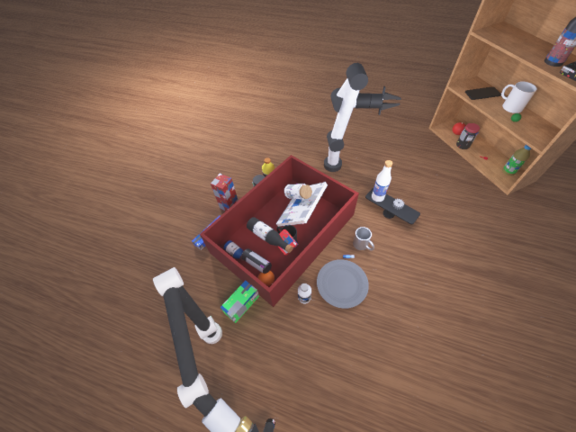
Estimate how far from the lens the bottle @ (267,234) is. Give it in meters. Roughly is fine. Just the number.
1.3
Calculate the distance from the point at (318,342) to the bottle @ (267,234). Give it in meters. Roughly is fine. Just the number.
0.5
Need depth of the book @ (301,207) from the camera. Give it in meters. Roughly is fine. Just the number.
1.4
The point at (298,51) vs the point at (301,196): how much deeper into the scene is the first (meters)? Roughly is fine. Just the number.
1.1
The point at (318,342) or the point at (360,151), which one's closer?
point at (318,342)
